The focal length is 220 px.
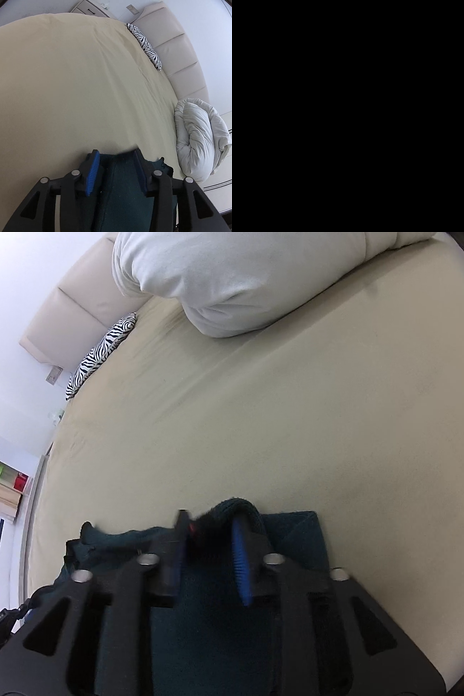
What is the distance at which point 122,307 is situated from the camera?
3.202 feet

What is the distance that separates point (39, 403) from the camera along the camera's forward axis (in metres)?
1.341

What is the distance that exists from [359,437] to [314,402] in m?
0.045

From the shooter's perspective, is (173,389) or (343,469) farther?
(173,389)

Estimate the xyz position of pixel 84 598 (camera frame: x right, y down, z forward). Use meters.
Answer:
(-0.047, 0.045, 0.051)

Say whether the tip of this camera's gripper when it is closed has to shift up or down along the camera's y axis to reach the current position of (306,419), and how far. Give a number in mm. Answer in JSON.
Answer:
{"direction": "up", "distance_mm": 68}

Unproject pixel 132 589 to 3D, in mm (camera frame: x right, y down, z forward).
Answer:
(-32, 42, 59)

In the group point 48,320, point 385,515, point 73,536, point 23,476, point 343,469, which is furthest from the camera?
point 23,476

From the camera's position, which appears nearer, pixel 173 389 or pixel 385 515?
pixel 385 515

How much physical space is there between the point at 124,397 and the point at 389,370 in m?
0.418

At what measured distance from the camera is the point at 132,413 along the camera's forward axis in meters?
0.320

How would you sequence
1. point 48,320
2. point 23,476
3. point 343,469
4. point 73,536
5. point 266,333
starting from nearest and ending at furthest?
point 343,469 → point 266,333 → point 73,536 → point 48,320 → point 23,476

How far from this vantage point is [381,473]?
10.8 centimetres

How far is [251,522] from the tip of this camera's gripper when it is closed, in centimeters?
2.8

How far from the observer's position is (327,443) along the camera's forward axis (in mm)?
135

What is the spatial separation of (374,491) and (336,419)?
2.17 inches

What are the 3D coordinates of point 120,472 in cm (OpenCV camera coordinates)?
(-14.2, 1.1, 26.1)

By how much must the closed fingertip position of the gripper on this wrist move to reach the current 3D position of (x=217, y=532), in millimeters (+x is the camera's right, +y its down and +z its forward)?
(4, 3, -6)

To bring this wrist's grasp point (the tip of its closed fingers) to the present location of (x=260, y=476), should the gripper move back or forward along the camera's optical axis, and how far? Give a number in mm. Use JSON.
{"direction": "forward", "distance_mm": 24}

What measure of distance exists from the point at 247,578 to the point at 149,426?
245 millimetres

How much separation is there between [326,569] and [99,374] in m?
0.955

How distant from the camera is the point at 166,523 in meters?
0.181

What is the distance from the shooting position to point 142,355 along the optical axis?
0.457 metres

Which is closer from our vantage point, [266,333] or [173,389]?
[266,333]

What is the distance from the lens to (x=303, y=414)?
154 mm

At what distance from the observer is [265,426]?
0.169 metres

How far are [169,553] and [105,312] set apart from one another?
4.906 feet
